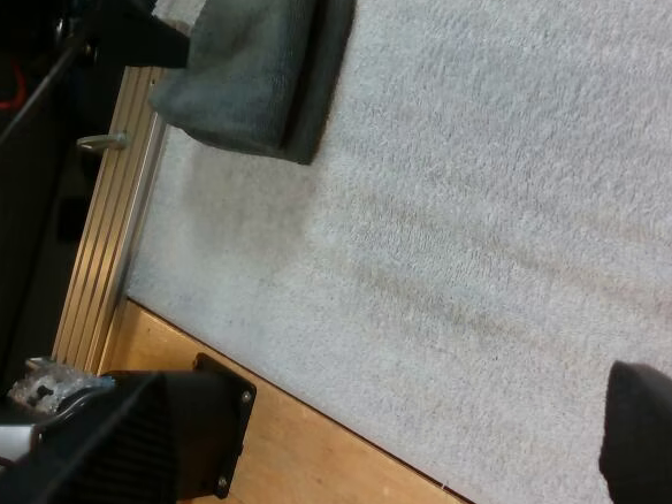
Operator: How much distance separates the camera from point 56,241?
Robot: 128cm
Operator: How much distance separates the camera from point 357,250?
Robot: 49cm
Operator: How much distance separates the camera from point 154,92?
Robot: 61cm
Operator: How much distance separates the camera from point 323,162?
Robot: 53cm
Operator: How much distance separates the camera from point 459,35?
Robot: 45cm
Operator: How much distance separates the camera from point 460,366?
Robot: 42cm
